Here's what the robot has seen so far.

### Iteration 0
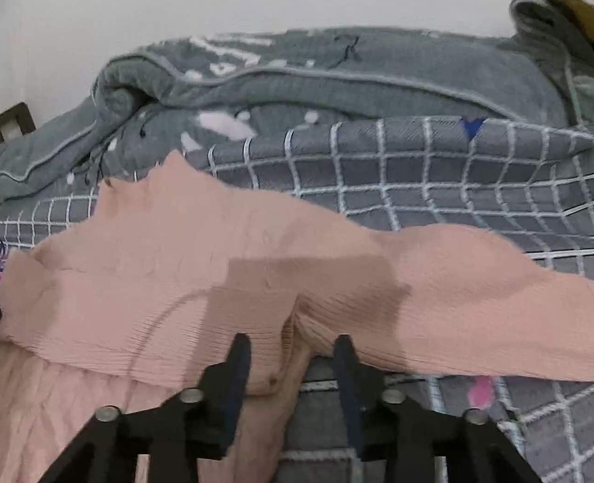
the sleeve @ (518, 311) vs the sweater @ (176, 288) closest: The sleeve

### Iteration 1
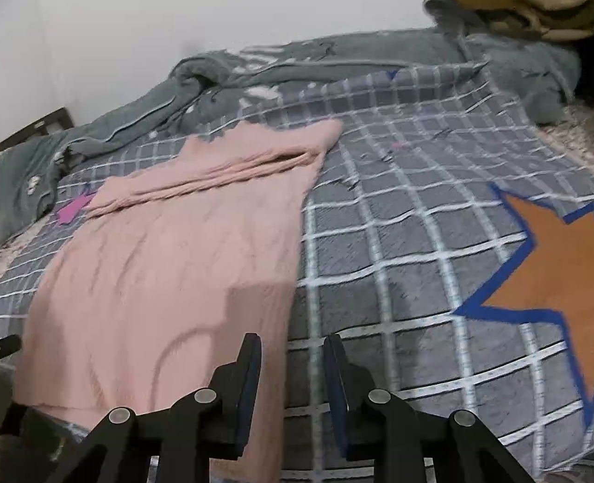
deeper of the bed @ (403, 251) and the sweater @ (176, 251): The sweater
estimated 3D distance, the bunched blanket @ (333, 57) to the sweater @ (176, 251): 0.517 meters

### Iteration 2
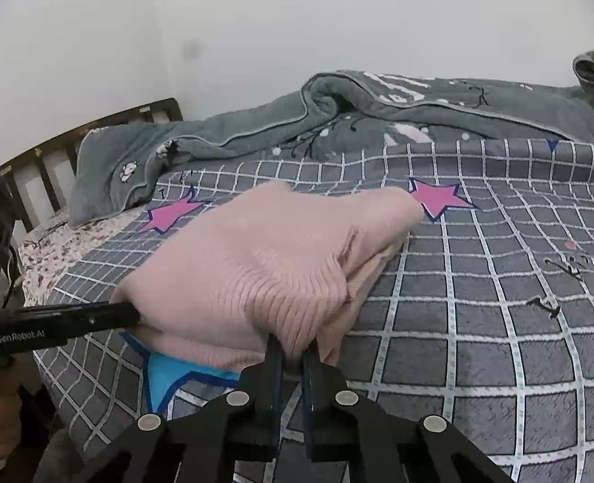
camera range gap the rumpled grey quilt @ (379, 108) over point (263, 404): 0.418 meters
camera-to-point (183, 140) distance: 0.630 meters
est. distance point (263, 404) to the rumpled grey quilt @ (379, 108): 0.544 meters
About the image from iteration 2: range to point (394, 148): 0.455 meters
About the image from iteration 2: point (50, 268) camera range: 0.463 meters
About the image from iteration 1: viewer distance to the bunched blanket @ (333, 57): 0.506 meters
